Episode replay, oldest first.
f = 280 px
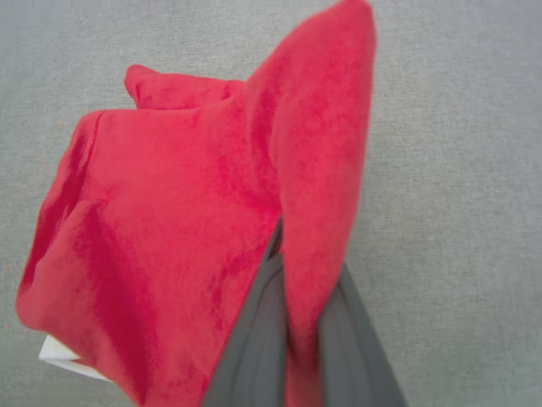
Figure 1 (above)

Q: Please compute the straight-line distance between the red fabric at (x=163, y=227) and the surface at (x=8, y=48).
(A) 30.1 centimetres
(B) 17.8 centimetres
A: (A) 30.1 centimetres
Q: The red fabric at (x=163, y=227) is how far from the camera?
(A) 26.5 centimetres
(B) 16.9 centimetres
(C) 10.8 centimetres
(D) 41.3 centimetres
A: (B) 16.9 centimetres
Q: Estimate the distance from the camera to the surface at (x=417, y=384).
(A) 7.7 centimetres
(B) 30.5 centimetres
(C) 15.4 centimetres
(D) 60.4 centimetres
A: (C) 15.4 centimetres
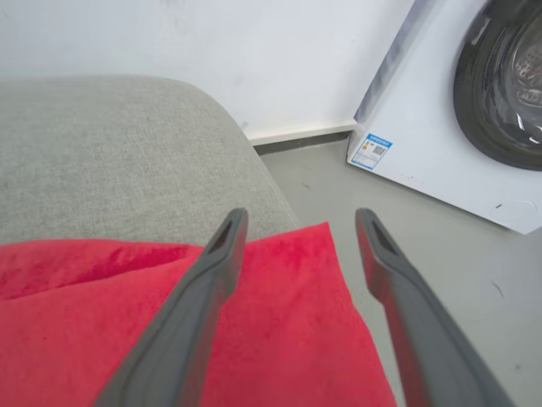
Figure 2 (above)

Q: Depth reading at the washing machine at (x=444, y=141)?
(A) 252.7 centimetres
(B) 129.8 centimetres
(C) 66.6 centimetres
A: (C) 66.6 centimetres
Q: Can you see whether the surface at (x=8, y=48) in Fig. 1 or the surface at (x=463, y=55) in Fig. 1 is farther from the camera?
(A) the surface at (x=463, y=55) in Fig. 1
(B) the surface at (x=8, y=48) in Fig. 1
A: (B) the surface at (x=8, y=48) in Fig. 1
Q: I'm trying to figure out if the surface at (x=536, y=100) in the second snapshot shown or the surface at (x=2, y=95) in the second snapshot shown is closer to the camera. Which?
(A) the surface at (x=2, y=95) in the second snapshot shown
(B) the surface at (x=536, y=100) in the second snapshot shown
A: (A) the surface at (x=2, y=95) in the second snapshot shown
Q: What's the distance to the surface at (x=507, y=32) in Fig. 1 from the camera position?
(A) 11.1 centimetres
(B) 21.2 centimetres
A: (B) 21.2 centimetres
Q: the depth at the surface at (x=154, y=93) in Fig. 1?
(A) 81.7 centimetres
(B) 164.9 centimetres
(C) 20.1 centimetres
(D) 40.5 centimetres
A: (C) 20.1 centimetres
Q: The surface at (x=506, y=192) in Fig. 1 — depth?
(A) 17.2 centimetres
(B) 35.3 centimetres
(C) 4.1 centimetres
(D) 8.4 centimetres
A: (A) 17.2 centimetres
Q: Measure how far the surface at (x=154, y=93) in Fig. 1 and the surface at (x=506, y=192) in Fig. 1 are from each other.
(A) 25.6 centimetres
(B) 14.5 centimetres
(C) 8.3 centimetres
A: (A) 25.6 centimetres
